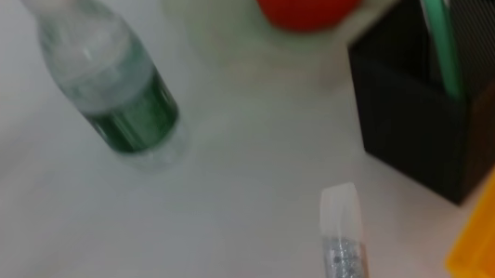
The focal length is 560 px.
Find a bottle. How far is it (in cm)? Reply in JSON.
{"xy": [96, 58], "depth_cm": 32.7}
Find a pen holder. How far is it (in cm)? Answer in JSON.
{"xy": [442, 140], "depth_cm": 29.6}
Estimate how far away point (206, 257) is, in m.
0.370
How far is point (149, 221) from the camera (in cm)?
40.2
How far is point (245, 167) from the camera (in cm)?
40.8
